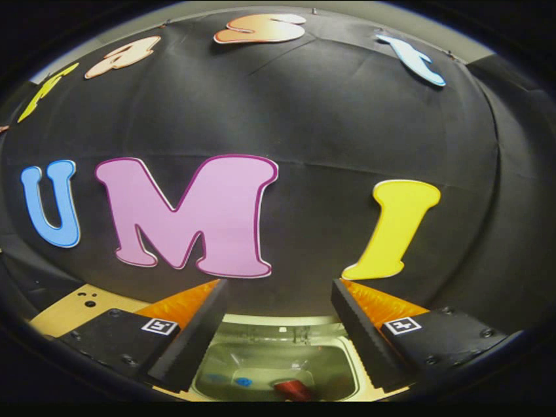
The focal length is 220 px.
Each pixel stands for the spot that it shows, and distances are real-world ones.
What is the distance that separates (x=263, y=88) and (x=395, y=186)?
307mm

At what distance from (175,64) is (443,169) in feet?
1.96

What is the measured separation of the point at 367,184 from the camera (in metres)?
0.34

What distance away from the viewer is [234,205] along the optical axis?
1.100ft

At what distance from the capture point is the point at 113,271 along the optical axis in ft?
1.27

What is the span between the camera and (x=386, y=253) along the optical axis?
1.315 ft

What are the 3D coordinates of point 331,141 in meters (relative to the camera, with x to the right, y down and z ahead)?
(0.088, -0.125, 0.315)

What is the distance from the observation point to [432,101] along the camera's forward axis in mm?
294

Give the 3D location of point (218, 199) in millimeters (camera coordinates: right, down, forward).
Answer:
(-98, -16, 330)

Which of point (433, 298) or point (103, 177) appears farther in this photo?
point (433, 298)

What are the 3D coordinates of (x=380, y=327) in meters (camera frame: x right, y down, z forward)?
(0.048, 0.064, 0.073)

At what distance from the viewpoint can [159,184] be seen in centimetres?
31.5

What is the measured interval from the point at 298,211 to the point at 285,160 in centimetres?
10.1

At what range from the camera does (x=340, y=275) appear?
0.41 meters

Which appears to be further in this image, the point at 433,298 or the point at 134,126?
the point at 433,298

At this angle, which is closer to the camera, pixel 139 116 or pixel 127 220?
pixel 139 116

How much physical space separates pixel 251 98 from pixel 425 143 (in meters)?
0.35

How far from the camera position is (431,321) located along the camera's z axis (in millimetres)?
62

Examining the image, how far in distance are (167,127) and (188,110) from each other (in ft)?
0.16

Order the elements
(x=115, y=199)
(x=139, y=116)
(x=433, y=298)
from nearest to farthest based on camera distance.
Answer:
(x=139, y=116)
(x=115, y=199)
(x=433, y=298)

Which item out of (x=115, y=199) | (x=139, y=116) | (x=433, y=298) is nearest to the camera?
(x=139, y=116)

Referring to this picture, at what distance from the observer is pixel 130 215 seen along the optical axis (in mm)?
327

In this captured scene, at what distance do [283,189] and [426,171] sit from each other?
0.975ft
